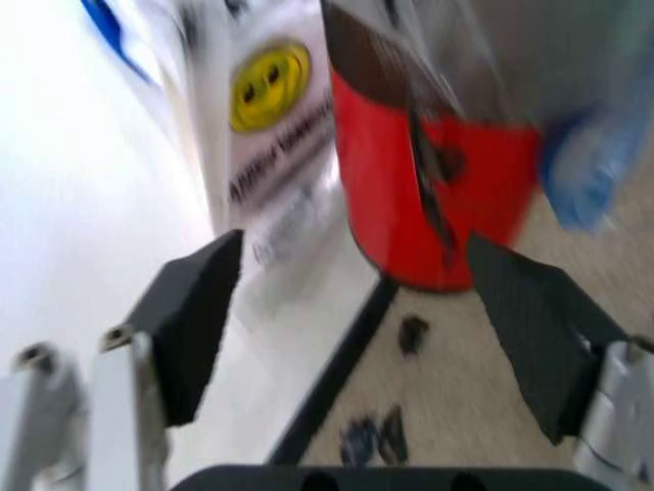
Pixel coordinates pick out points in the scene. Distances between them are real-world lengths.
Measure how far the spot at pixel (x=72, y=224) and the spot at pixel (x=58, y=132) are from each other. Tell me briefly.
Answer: That's roughly 6.4 cm.
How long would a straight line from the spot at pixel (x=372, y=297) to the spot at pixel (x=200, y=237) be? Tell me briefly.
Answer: Close to 30.7 cm.
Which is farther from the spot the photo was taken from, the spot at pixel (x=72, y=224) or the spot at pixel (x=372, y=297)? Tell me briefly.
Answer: The spot at pixel (x=372, y=297) is deeper.
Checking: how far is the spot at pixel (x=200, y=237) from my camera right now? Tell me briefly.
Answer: Roughly 39.0 cm.
